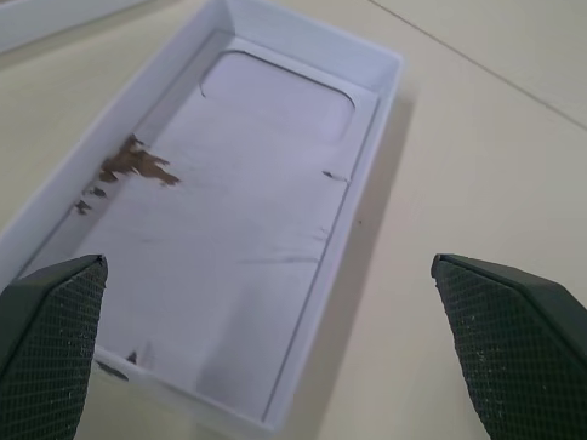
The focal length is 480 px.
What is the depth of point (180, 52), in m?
0.234
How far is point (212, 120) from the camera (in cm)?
22.2
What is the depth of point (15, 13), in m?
0.212
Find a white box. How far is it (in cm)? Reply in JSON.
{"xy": [263, 104], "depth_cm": 23.3}
